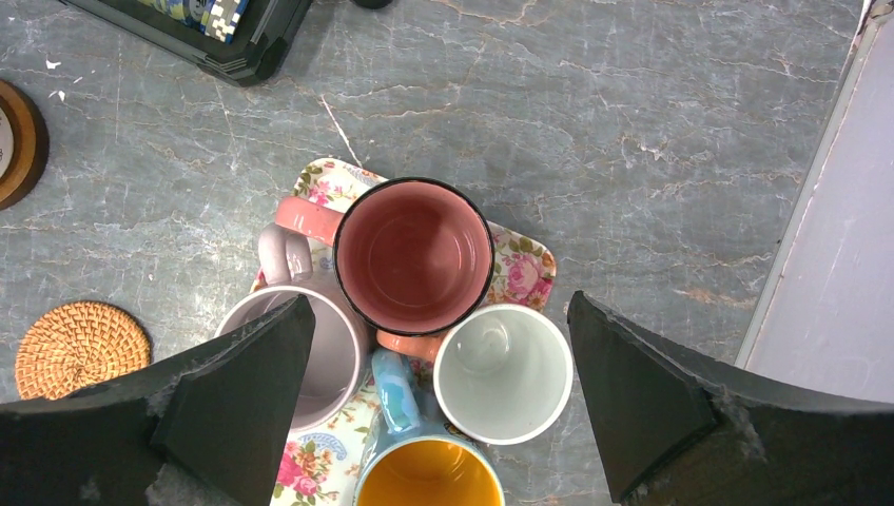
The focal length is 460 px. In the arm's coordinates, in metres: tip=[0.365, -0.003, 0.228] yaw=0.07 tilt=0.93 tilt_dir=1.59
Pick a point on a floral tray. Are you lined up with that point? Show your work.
Floral tray: pixel (530, 265)
Going straight down, the gripper lands at: (429, 291)
Error right in the picture ≈ 0.085 m
Error up in the picture ≈ 0.018 m
Picture right, in the arm's axes = (cos(yaw), sin(yaw)) = (cos(0.07), sin(0.07)) = (0.998, 0.070)
Picture up, in the arm's axes = (-sin(yaw), cos(yaw)) = (-0.070, 0.998)
Move = error right × picture right + error up × picture up = 0.085 × (0.998, 0.070) + 0.018 × (-0.070, 0.998) = (0.084, 0.024) m
Goal = tip + move = (0.365, -0.003) + (0.084, 0.024) = (0.449, 0.021) m
Distance to move = √(0.084² + 0.024²) = 0.087 m
Lined up (within 0.02 m)? 0.087 ≥ 0.02, so no
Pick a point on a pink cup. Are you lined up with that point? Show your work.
Pink cup: pixel (414, 254)
Going straight down, the gripper lands at: (429, 291)
Error right in the picture ≈ -0.008 m
Error up in the picture ≈ 0.023 m
Picture right, in the arm's axes = (cos(yaw), sin(yaw)) = (cos(0.07), sin(0.07)) = (0.998, 0.070)
Picture up, in the arm's axes = (-sin(yaw), cos(yaw)) = (-0.070, 0.998)
Move = error right × picture right + error up × picture up = -0.008 × (0.998, 0.070) + 0.023 × (-0.070, 0.998) = (-0.010, 0.022) m
Goal = tip + move = (0.365, -0.003) + (-0.010, 0.022) = (0.355, 0.019) m
Distance to move = √((-0.010)² + 0.022²) = 0.024 m
Lined up (within 0.02 m)? 0.024 ≥ 0.02, so no
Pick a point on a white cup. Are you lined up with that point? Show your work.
White cup: pixel (505, 371)
Going straight down, the gripper lands at: (429, 291)
Error right in the picture ≈ 0.060 m
Error up in the picture ≈ -0.063 m
Picture right, in the arm's axes = (cos(yaw), sin(yaw)) = (cos(0.07), sin(0.07)) = (0.998, 0.070)
Picture up, in the arm's axes = (-sin(yaw), cos(yaw)) = (-0.070, 0.998)
Move = error right × picture right + error up × picture up = 0.060 × (0.998, 0.070) + (-0.063) × (-0.070, 0.998) = (0.064, -0.059) m
Goal = tip + move = (0.365, -0.003) + (0.064, -0.059) = (0.429, -0.062) m
Distance to move = √(0.064² + (-0.059)²) = 0.087 m
Lined up (within 0.02 m)? 0.087 ≥ 0.02, so no
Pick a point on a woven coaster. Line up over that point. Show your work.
Woven coaster: pixel (76, 349)
Going straight down, the gripper lands at: (429, 291)
Error right in the picture ≈ -0.269 m
Error up in the picture ≈ -0.046 m
Picture right, in the arm's axes = (cos(yaw), sin(yaw)) = (cos(0.07), sin(0.07)) = (0.998, 0.070)
Picture up, in the arm's axes = (-sin(yaw), cos(yaw)) = (-0.070, 0.998)
Move = error right × picture right + error up × picture up = -0.269 × (0.998, 0.070) + (-0.046) × (-0.070, 0.998) = (-0.265, -0.065) m
Goal = tip + move = (0.365, -0.003) + (-0.265, -0.065) = (0.100, -0.068) m
Distance to move = √((-0.265)² + (-0.065)²) = 0.273 m
Lined up already (within 0.02 m)? 0.273 ≥ 0.02, so no
